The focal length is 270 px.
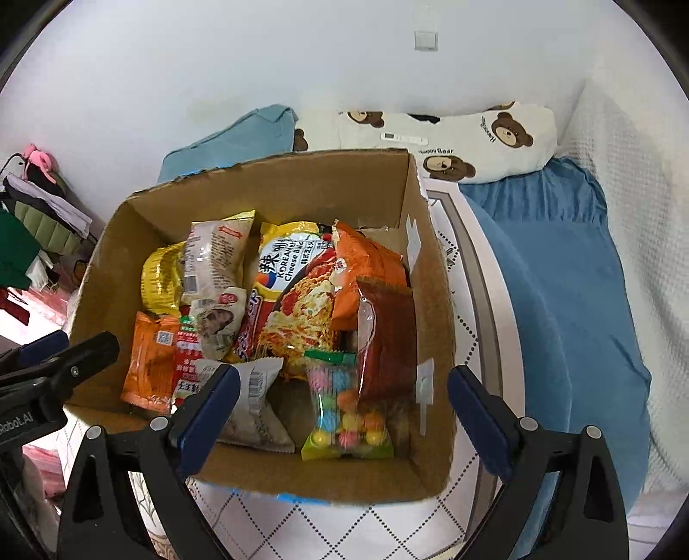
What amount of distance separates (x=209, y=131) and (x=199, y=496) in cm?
122.6

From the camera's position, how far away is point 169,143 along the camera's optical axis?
91.1 centimetres

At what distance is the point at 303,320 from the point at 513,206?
2.559ft

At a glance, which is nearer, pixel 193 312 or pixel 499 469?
pixel 499 469

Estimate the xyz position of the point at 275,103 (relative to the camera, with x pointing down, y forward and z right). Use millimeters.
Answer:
(-717, 818, -264)

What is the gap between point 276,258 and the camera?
241 millimetres

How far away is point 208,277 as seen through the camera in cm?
23.7

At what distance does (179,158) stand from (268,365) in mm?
1188

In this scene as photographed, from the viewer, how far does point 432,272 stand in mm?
168

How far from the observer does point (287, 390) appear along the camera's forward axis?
0.220m

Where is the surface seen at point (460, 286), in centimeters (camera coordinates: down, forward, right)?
(-0.3, 25.0, 11.6)

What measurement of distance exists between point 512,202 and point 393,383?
78.7 cm

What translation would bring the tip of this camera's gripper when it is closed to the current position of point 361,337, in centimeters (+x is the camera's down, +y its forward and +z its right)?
(-0.5, 4.3, 1.0)

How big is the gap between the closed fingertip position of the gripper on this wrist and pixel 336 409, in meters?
0.071

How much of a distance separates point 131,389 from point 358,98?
104.4cm

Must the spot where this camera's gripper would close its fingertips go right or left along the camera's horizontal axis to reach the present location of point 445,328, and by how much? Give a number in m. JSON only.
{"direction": "right", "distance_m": 0.056}

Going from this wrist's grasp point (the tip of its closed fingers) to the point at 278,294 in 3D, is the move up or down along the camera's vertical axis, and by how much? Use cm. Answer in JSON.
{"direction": "up", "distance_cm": 3.3}

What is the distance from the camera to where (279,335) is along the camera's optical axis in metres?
0.210

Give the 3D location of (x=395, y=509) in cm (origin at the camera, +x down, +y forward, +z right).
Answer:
(19.3, 17.3, 4.5)

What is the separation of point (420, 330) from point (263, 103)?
1044mm

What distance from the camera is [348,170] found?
0.219 metres

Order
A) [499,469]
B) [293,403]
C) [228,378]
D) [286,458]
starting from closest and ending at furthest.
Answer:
1. [499,469]
2. [228,378]
3. [286,458]
4. [293,403]

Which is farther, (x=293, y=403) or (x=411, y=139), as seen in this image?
(x=411, y=139)

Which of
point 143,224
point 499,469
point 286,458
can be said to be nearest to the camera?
point 499,469

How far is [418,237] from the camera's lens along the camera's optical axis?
20.0cm

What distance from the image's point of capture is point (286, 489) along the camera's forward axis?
10.9 centimetres

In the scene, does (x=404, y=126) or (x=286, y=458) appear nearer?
(x=286, y=458)
